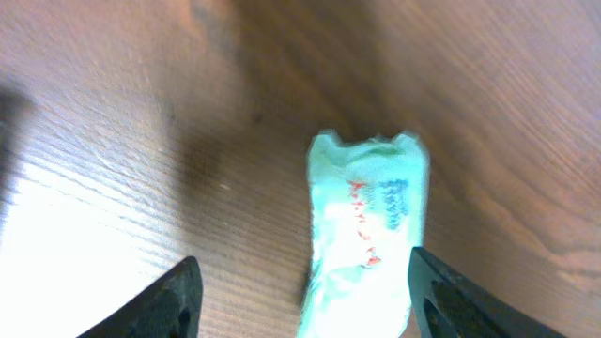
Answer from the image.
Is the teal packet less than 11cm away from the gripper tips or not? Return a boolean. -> True
